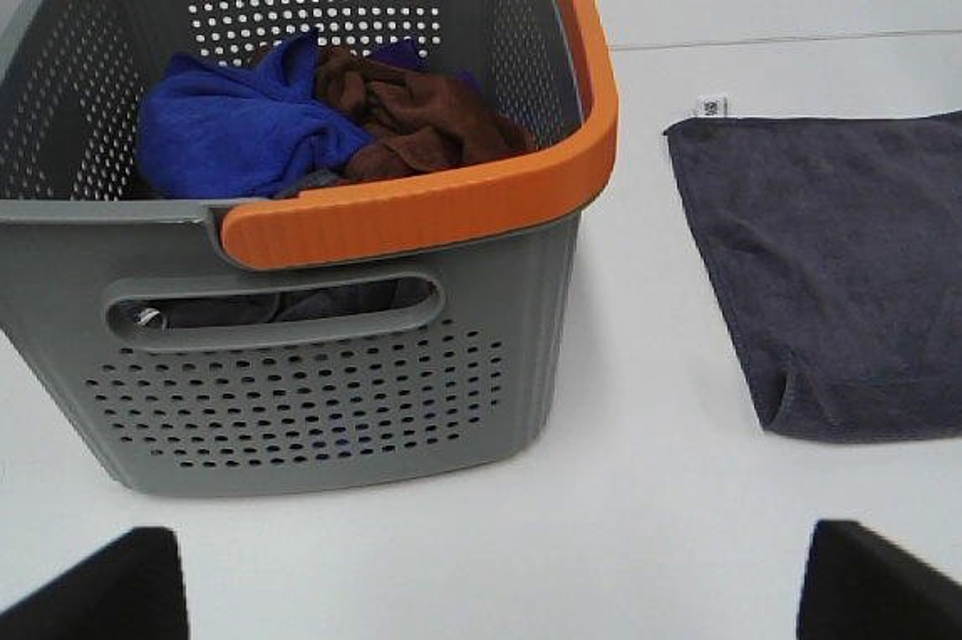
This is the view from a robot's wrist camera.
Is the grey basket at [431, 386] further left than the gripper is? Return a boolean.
True

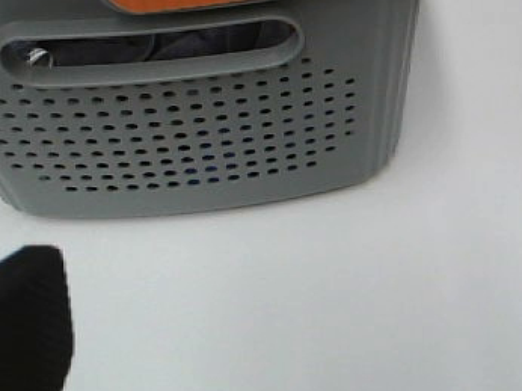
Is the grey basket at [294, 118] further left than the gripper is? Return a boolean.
True

